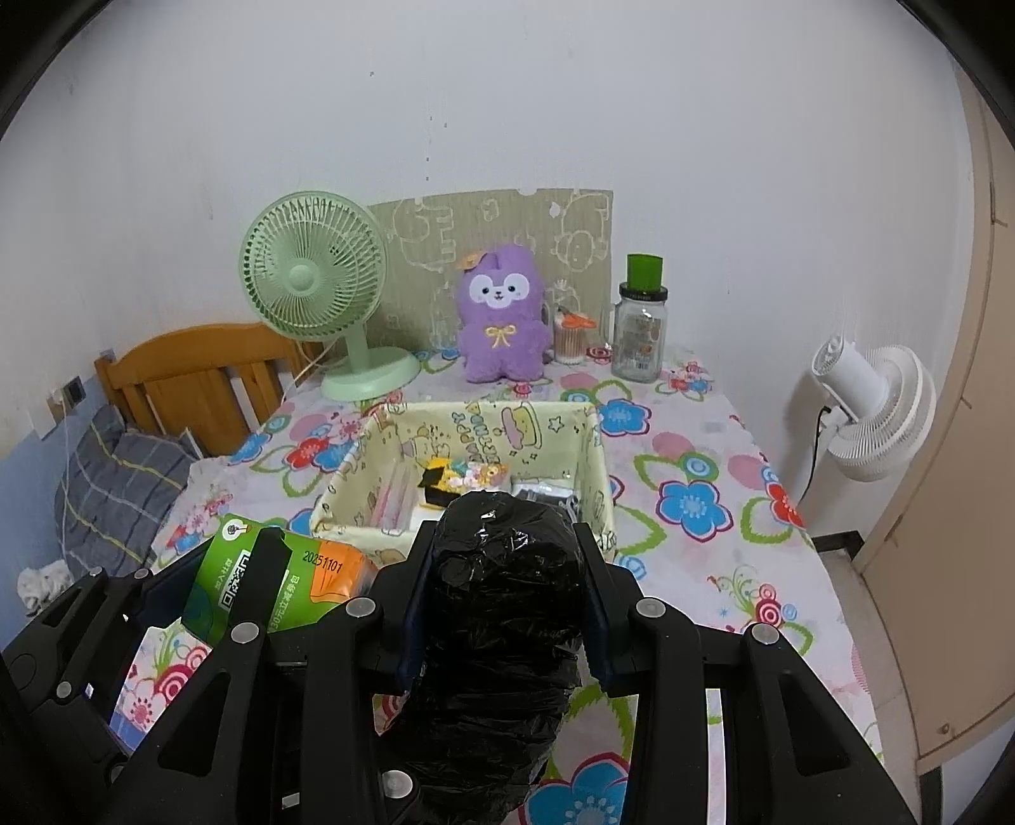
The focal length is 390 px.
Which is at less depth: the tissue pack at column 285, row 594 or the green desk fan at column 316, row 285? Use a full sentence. For the tissue pack at column 285, row 594 versus the green desk fan at column 316, row 285, closer to the camera is the tissue pack.
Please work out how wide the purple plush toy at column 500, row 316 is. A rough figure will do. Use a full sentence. Side to side, the width of the purple plush toy at column 500, row 316 is about 13 cm.
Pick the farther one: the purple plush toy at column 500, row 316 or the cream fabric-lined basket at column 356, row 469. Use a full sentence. Of the purple plush toy at column 500, row 316 and the cream fabric-lined basket at column 356, row 469, the one with the larger depth is the purple plush toy.
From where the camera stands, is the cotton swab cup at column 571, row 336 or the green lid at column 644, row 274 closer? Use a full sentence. Of the cotton swab cup at column 571, row 336 and the green lid at column 644, row 274, the camera is closer to the green lid.
